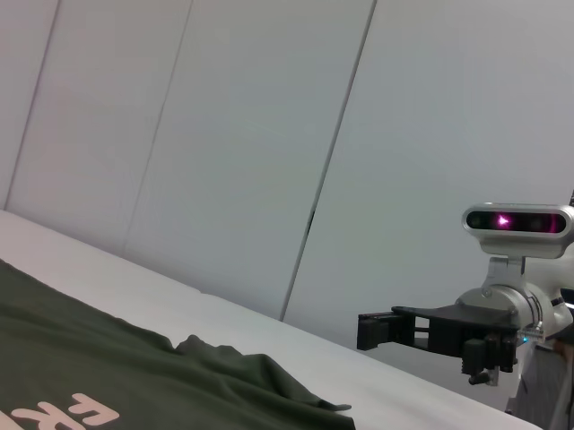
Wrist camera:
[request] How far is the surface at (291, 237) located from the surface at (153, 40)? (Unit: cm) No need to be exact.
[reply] 50cm
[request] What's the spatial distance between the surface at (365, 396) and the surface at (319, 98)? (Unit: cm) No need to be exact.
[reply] 53cm
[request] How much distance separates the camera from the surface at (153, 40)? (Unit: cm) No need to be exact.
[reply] 111cm
